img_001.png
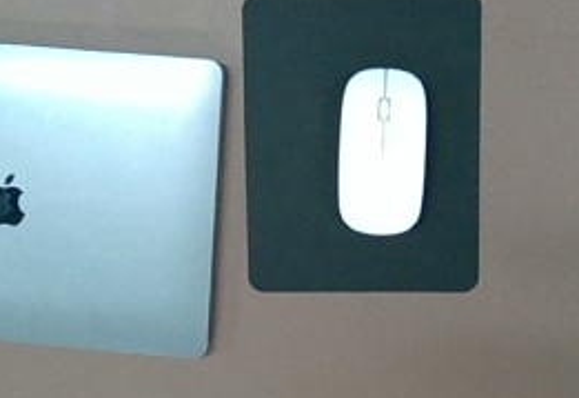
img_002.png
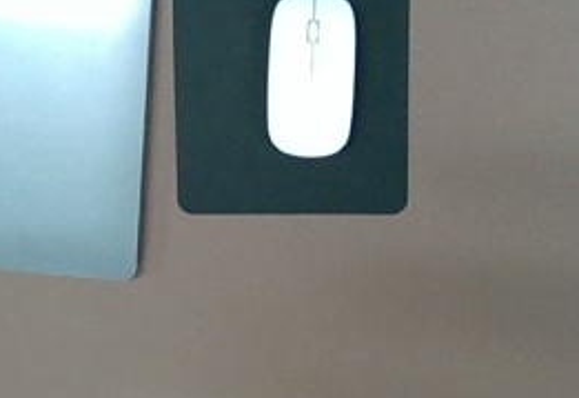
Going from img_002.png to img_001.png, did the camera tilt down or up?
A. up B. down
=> A.
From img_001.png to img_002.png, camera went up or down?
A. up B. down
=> B.
